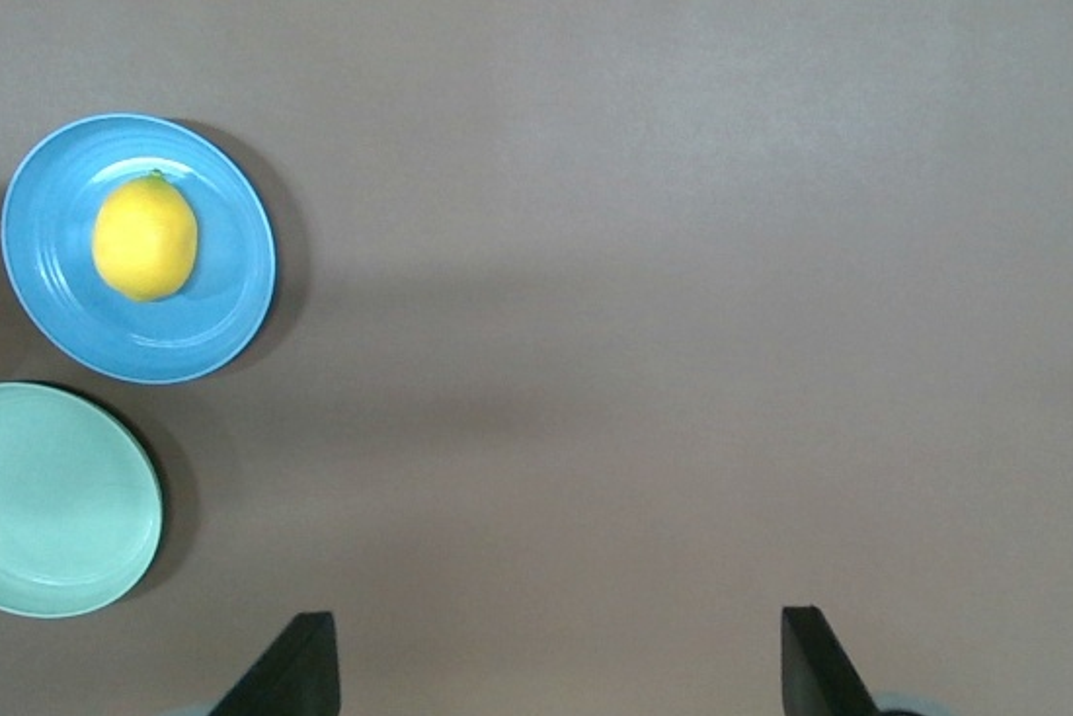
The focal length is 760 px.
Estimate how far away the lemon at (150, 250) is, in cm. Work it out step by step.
Real span ≈ 7.8 cm
Edge pixels: (119, 188), (171, 293)
Apparent span = √((171 − 119)² + (293 − 188)²) = 117 px
Distance = focal length × real span ÷ apparent span = 760 × 7.8 ÷ 117 = 50.7 cm
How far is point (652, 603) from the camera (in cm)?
63.3
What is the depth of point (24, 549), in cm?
61.6
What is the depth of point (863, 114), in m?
0.56
